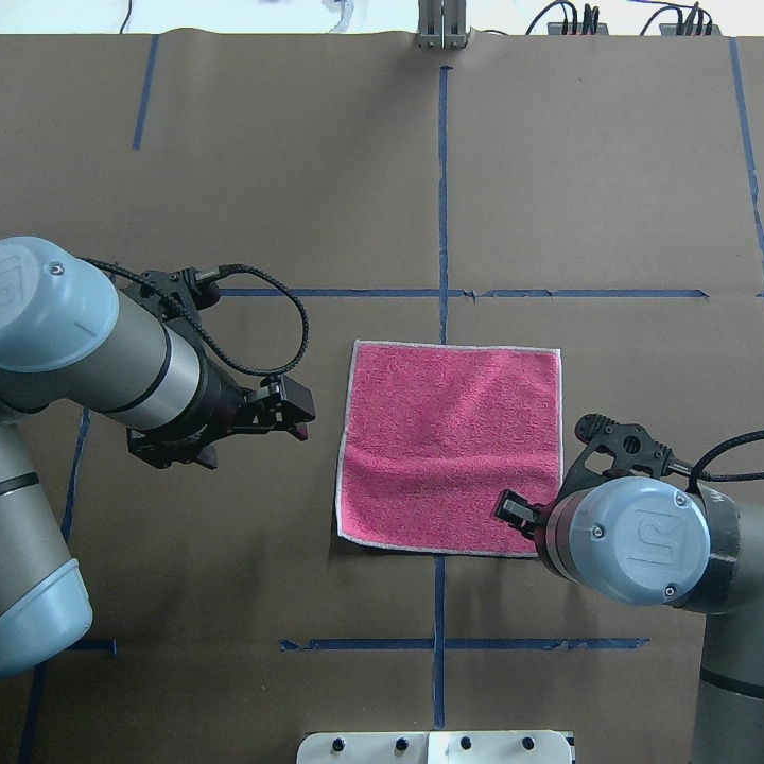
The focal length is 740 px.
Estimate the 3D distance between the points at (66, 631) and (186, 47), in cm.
83.7
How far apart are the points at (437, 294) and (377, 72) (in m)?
0.35
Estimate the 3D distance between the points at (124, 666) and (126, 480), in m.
0.19
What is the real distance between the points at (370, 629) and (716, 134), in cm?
75.9
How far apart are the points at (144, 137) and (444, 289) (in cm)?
45.2
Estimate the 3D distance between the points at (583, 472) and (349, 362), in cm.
36.1
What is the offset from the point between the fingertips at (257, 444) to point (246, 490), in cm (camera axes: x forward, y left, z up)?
10.9, 4.1, -6.0
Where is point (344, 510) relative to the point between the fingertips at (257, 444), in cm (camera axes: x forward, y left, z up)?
9.1, -6.8, -7.9
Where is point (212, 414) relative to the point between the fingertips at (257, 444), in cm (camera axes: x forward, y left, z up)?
-14.5, -0.6, 3.5
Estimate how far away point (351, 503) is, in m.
0.80
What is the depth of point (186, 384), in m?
0.52
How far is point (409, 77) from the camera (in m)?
1.01
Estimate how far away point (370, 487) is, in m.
0.81
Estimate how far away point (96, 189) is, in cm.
94.2
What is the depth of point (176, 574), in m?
0.78
